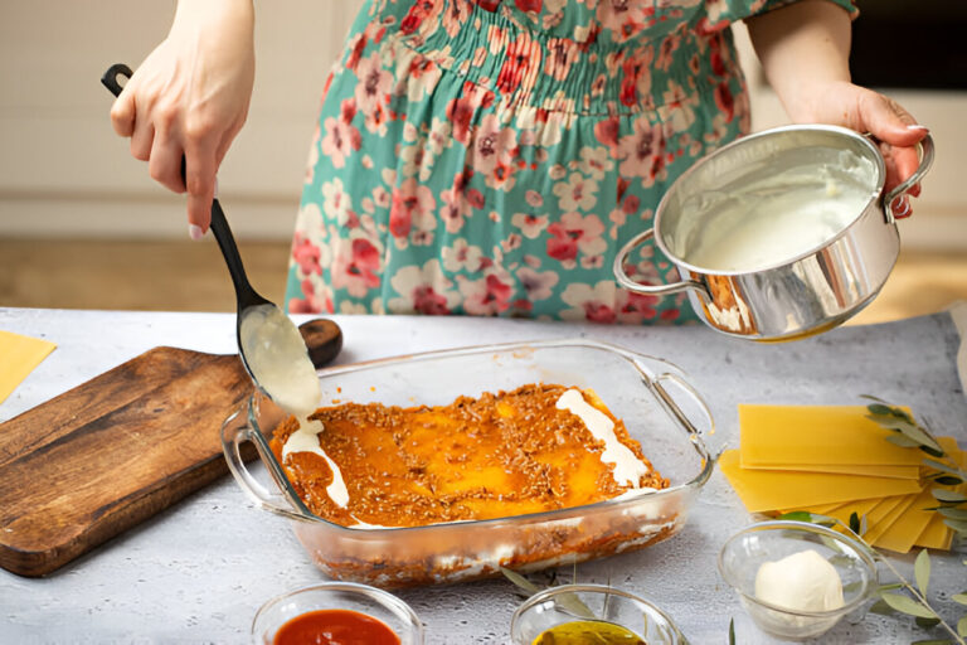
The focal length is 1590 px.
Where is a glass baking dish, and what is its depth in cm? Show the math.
Pixel: (509, 536)
Edges: (244, 490), (709, 430)
Span in pixels = √((709 - 244)² + (490 - 430)²) = 469 px
Actual span ≈ 34.1 cm
Depth = focal length · actual span / span in pixels = 1590 · 34.1 / 469 = 115.6 cm
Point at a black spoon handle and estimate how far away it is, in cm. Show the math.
Pixel: (217, 212)
Edges: (111, 66), (260, 302)
Span in pixels = √((260 - 111)² + (302 - 66)²) = 279 px
Actual span ≈ 20.7 cm
Depth = focal length · actual span / span in pixels = 1590 · 20.7 / 279 = 118.0 cm
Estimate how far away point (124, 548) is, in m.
1.137
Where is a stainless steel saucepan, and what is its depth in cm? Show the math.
Pixel: (780, 231)
Edges: (621, 284), (928, 168)
Span in pixels = √((928 - 621)² + (284 - 168)²) = 328 px
Actual span ≈ 22.9 cm
Depth = focal length · actual span / span in pixels = 1590 · 22.9 / 328 = 111.0 cm
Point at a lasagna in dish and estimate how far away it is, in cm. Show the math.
Pixel: (460, 456)
Edges: (282, 464), (641, 449)
Span in pixels = √((641 - 282)² + (464 - 449)²) = 359 px
Actual span ≈ 27.1 cm
Depth = focal length · actual span / span in pixels = 1590 · 27.1 / 359 = 120.0 cm
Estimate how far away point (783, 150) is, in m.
1.144
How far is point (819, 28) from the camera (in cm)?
135.8
